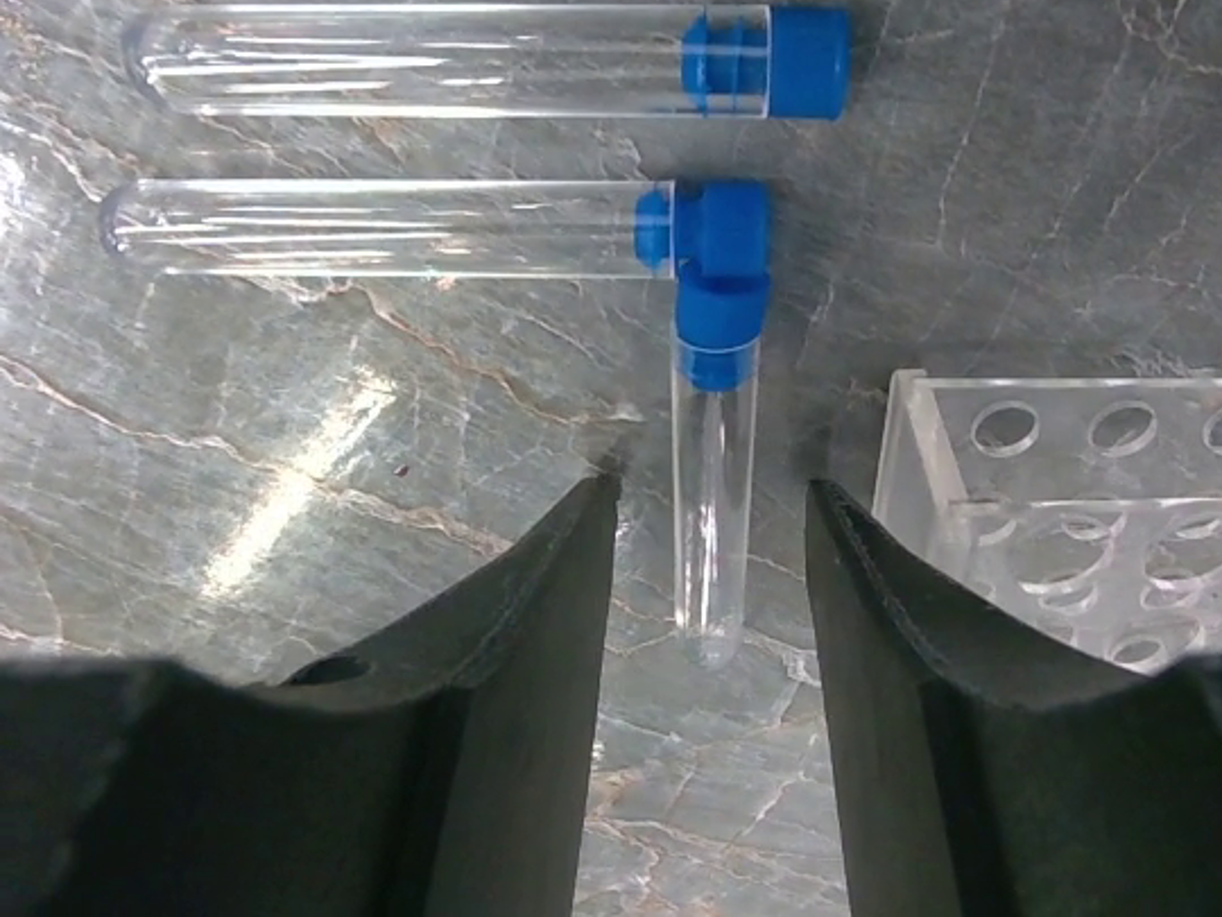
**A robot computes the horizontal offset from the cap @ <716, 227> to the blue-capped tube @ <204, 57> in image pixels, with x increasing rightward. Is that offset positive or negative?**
Negative.

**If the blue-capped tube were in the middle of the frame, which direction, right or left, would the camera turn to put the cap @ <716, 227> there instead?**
Right.

